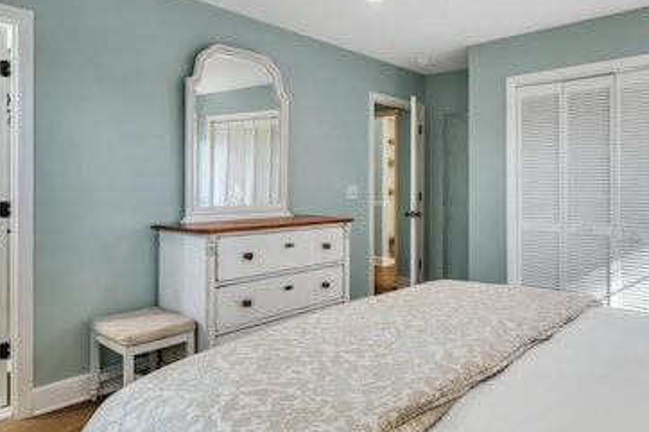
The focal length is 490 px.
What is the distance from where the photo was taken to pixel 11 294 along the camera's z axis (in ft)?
9.07

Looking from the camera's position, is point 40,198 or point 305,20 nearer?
point 40,198

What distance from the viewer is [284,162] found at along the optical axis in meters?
3.79

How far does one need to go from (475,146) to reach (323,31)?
1.60 meters

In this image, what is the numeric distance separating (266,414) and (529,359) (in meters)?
0.79

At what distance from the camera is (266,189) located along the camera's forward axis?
12.1 ft

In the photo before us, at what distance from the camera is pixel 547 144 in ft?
11.7

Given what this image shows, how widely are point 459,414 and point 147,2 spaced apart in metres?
2.98

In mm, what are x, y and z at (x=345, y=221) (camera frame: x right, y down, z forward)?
(170, 33, 3522)

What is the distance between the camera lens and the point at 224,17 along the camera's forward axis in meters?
3.44

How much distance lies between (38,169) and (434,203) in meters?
3.57

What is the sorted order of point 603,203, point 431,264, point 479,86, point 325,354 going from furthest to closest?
1. point 431,264
2. point 479,86
3. point 603,203
4. point 325,354

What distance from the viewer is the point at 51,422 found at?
2744 mm

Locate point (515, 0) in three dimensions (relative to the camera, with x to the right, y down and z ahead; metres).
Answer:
(1.28, -1.44, 3.00)

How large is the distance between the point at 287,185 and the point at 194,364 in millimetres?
2569

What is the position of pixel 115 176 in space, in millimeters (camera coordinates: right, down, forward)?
(-1186, -240, 3025)

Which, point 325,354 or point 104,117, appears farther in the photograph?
point 104,117

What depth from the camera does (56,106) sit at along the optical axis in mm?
2794

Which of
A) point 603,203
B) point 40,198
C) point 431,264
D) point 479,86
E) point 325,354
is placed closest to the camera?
point 325,354

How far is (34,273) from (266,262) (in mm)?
1173

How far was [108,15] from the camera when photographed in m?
2.94

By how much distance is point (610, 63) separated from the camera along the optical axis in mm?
3187
